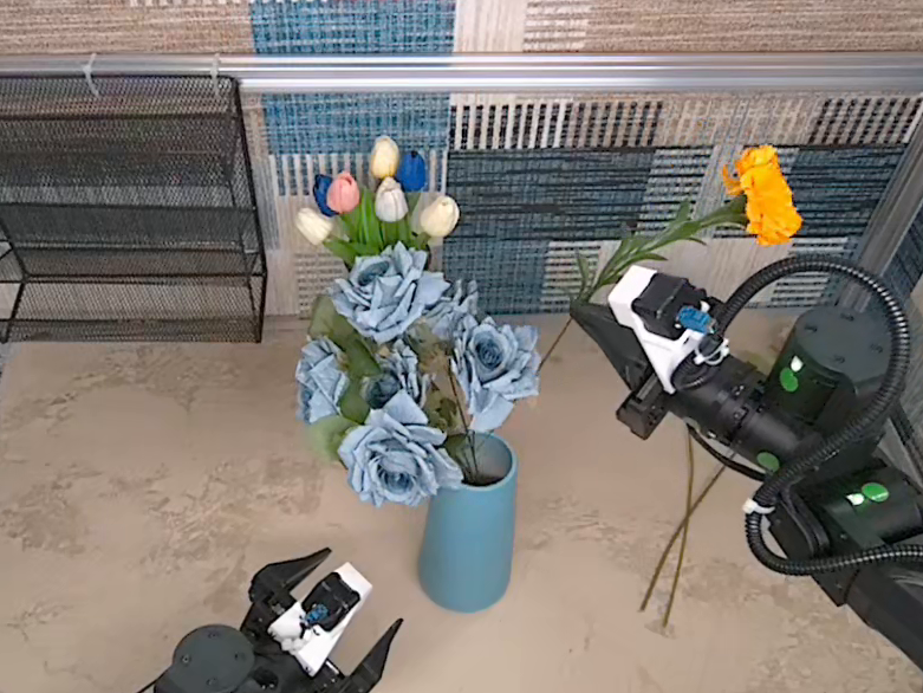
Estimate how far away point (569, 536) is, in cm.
102.8
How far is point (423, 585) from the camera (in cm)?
97.4
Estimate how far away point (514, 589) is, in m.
0.982
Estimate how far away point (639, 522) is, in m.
1.040
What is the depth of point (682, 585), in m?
0.986
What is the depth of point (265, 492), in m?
1.062
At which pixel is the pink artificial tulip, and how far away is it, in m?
(343, 195), 0.932 m
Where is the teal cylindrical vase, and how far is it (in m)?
(468, 530), 0.837 m
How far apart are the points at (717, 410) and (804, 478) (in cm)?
7.3
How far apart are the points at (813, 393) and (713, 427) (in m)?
0.089
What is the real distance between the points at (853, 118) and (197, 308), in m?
0.867
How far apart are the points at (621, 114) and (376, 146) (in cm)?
30.6
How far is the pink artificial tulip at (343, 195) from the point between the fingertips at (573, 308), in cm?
33.3
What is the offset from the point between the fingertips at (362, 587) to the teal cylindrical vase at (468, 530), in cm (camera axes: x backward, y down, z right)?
-2.6, -4.8, 9.9
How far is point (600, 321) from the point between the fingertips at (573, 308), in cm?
3.6
